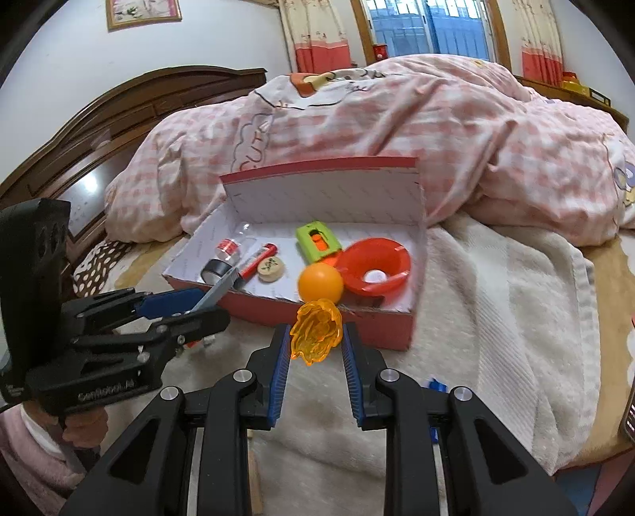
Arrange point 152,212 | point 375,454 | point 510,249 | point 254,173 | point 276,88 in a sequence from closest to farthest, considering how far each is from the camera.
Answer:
point 375,454, point 510,249, point 254,173, point 276,88, point 152,212

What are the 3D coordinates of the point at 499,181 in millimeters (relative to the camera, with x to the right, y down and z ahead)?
(201, -95, 204)

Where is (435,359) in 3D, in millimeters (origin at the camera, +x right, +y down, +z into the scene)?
(93, 73, 167)

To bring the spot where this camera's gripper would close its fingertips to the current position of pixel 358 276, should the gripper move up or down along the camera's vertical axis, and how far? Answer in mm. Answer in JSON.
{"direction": "up", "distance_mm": 27}

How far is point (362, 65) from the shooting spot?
1904 mm

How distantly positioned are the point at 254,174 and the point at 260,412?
301 millimetres

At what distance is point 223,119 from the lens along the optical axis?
1.153 feet

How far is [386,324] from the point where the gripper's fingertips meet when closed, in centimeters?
5.6

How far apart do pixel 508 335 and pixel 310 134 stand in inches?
12.50

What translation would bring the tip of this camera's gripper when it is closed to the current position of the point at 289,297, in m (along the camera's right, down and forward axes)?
(-0.031, -0.005, 0.119)

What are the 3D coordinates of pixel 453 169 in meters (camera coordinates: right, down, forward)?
(0.154, -0.110, 0.231)

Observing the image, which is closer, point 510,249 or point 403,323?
point 403,323

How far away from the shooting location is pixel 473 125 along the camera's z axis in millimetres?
210

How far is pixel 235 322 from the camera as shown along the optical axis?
241mm

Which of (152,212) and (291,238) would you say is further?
(152,212)

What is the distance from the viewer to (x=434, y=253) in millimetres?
244

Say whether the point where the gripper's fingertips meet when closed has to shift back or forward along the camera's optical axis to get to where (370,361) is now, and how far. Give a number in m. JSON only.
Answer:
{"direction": "back", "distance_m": 0.041}

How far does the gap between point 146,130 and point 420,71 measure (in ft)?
3.883

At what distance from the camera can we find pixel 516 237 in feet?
0.710

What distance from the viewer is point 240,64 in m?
1.363

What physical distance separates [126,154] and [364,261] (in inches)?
45.97

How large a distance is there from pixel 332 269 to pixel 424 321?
93 millimetres

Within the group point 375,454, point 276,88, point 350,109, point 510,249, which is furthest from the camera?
point 276,88

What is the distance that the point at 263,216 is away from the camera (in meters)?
0.359

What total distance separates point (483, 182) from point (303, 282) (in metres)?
0.233

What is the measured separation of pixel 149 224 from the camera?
1.370 ft

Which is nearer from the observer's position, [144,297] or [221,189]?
[144,297]
